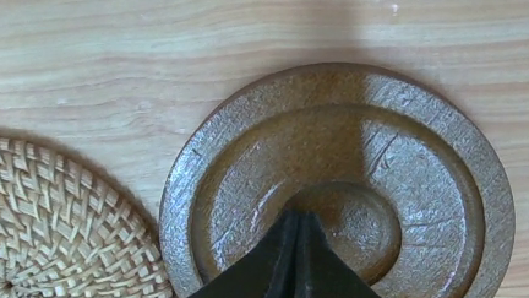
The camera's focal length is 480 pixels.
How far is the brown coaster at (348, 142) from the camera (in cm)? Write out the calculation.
Physical size ≈ 10.4 cm
Edges: (169, 177), (508, 188)
Size in pixels = √((508 - 169)² + (188 - 177)²) = 339 px
Distance from the camera = focal length · physical size / size in pixels = 480 · 10.4 / 339 = 14.7 cm
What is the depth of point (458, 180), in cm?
14.5
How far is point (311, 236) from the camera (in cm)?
11.9
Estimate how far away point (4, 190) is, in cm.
14.6
